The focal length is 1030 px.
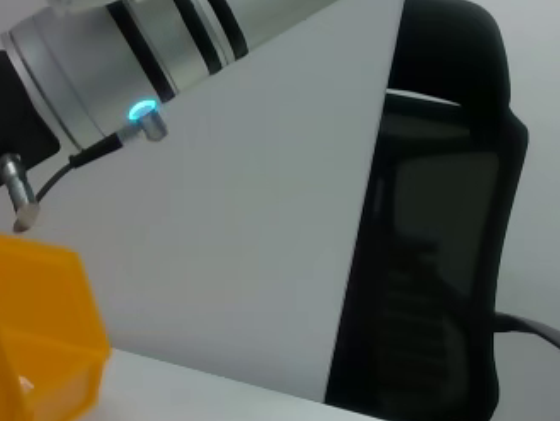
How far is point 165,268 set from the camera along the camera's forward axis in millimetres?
925

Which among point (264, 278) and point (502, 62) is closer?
point (264, 278)

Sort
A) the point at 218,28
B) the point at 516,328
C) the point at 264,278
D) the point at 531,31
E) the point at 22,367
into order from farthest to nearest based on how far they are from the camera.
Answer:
the point at 531,31 → the point at 516,328 → the point at 264,278 → the point at 22,367 → the point at 218,28

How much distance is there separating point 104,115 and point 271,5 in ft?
0.276

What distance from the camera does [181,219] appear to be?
36.21 inches

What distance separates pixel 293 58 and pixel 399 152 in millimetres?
1101

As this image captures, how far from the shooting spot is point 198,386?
847 millimetres

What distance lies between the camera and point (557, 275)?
8.649ft

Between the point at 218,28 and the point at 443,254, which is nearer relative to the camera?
the point at 218,28

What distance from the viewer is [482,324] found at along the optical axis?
1914 mm

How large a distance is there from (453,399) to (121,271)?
112.3 centimetres

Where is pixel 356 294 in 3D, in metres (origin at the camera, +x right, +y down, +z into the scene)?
(0.144, 0.157, 1.965)

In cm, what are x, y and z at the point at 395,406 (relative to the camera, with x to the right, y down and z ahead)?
(21.3, 36.3, 194.6)

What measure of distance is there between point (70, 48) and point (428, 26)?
1.576 meters

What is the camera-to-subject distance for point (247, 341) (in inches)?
36.27

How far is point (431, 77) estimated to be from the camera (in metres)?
1.964

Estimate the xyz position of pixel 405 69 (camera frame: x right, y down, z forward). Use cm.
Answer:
(23.6, -26.6, 196.7)

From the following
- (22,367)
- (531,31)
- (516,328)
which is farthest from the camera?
(531,31)

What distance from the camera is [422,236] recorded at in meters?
1.955

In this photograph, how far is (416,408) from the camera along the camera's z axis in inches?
76.18

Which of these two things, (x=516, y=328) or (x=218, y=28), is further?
(x=516, y=328)

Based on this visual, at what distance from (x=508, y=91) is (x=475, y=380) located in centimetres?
53.8

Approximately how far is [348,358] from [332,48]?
1153 mm
